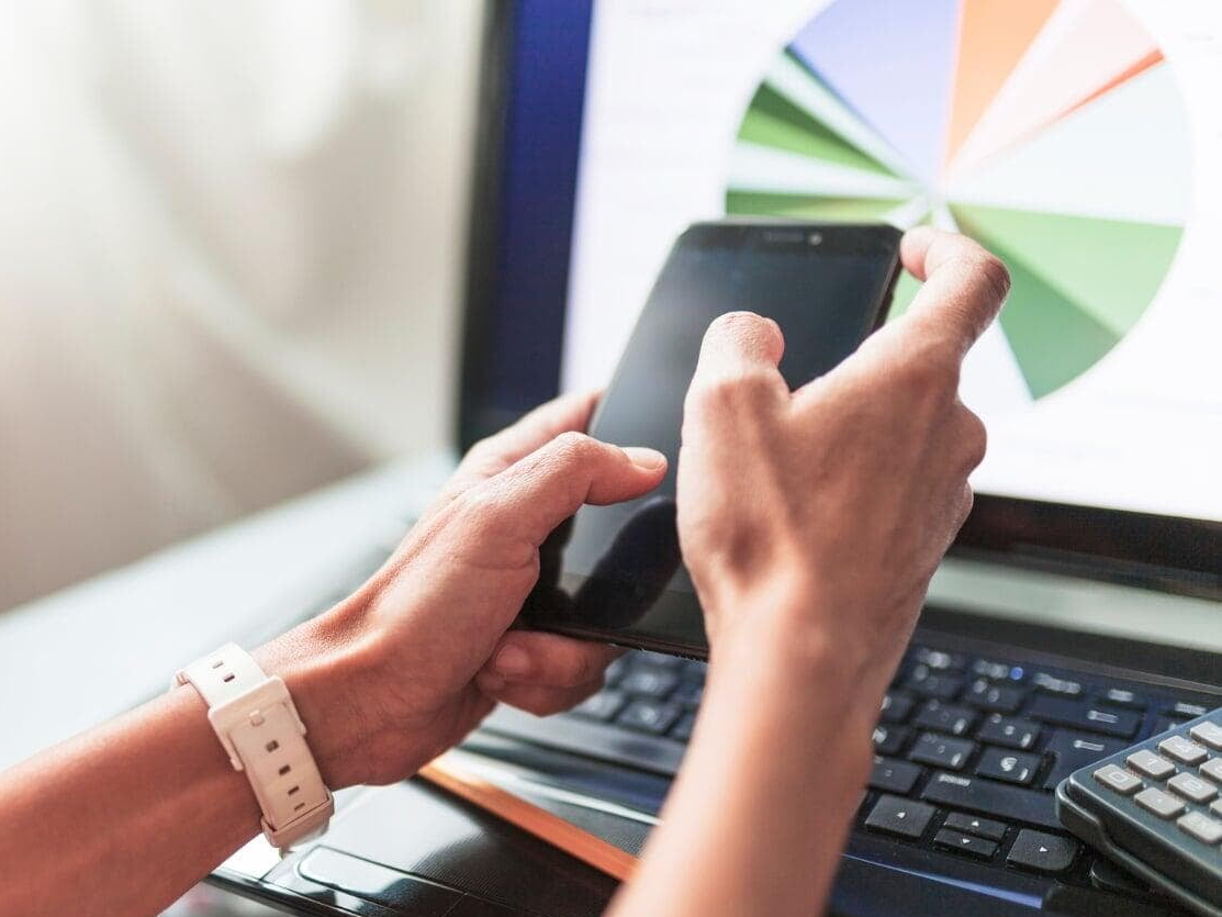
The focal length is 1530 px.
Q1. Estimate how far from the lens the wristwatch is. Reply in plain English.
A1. That's 20.0 inches.

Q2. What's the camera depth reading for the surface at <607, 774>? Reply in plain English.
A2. The depth is 22.2 inches.

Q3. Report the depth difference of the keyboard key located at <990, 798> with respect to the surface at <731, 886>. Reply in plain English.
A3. By about 5.6 inches.

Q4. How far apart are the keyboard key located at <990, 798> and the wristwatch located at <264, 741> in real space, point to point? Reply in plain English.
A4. roughly 9.5 inches

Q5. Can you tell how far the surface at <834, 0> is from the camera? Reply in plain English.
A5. Approximately 25.2 inches.

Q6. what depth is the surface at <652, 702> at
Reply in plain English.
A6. 23.5 inches or so.

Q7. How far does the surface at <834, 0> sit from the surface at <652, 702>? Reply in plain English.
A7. 12.0 inches

